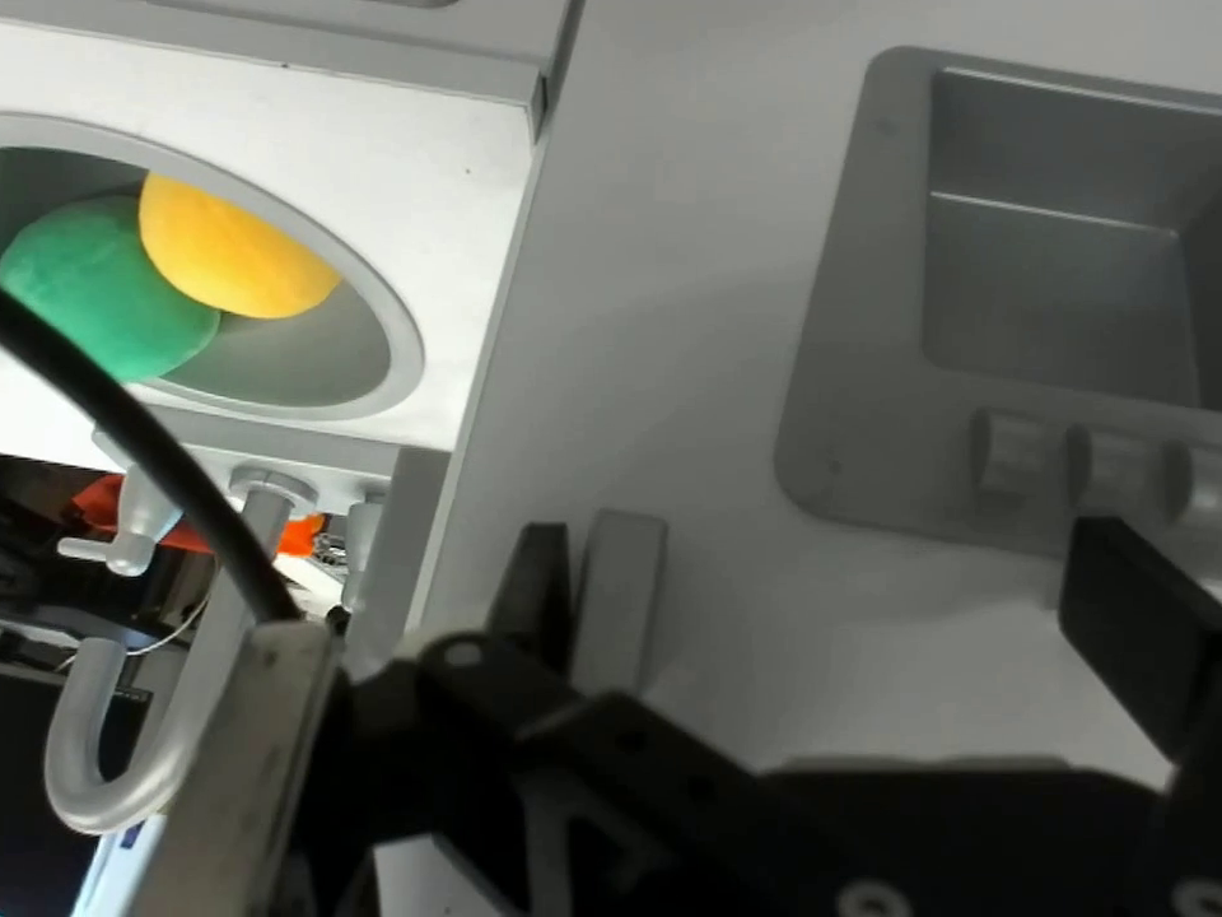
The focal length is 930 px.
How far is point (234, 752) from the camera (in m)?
0.095
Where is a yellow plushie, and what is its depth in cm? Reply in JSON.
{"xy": [228, 259], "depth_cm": 29.5}
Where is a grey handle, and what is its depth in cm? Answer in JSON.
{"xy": [98, 804], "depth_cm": 38.1}
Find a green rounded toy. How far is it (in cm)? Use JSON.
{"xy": [80, 275], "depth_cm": 30.5}
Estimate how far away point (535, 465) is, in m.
0.163
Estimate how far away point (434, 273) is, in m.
0.275
